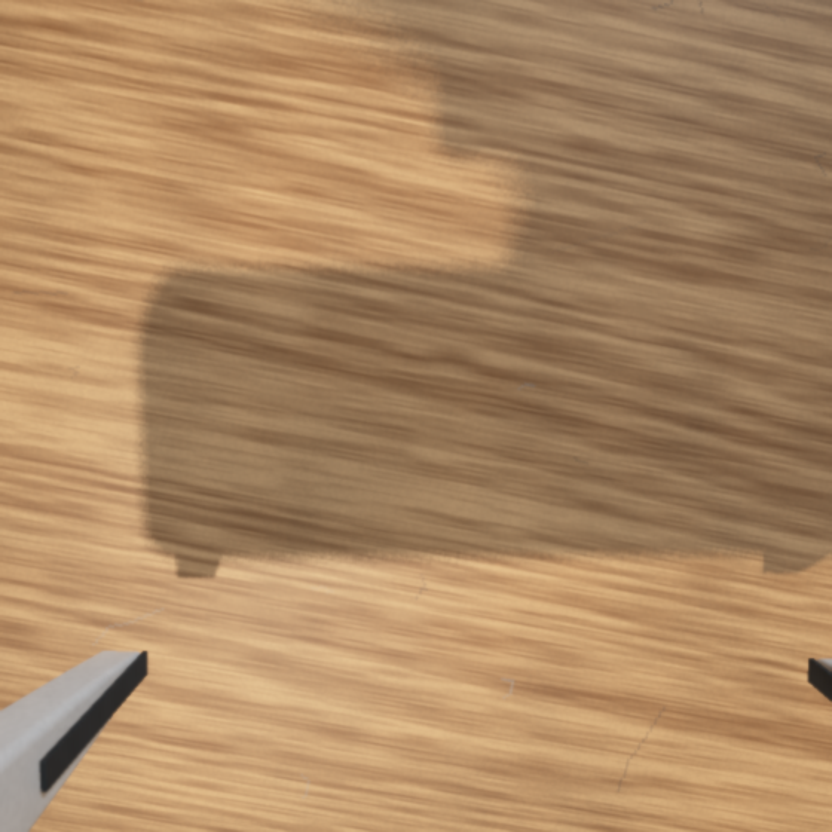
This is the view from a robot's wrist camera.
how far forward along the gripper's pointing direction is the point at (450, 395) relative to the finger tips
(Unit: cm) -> 2.8 cm
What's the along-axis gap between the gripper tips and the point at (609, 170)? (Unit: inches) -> 1.1 in
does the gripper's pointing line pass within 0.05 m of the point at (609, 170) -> no
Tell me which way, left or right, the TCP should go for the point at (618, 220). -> right
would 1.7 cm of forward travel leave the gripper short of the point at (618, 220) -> yes
